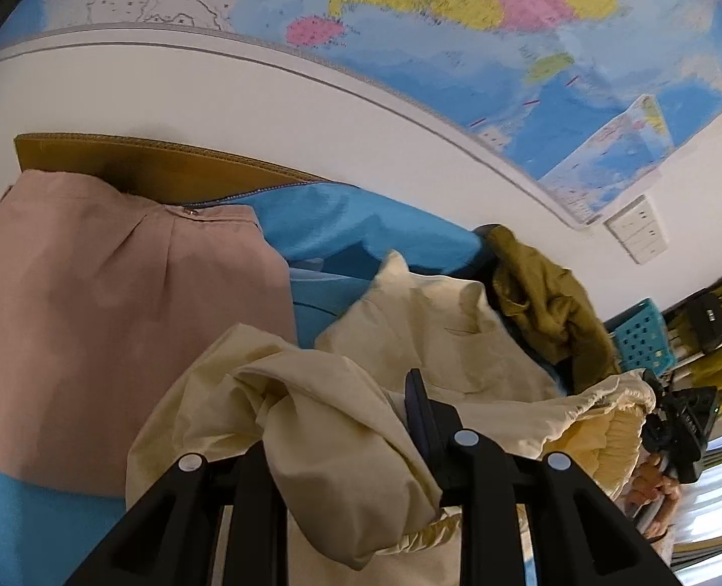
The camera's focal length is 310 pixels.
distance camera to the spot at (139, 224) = 186 mm
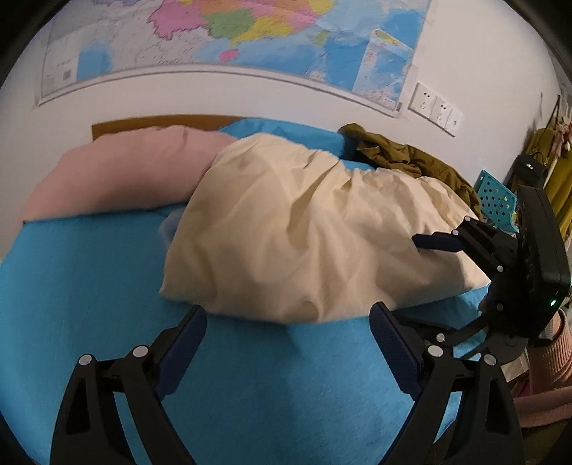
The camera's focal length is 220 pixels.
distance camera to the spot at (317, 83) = 363 mm
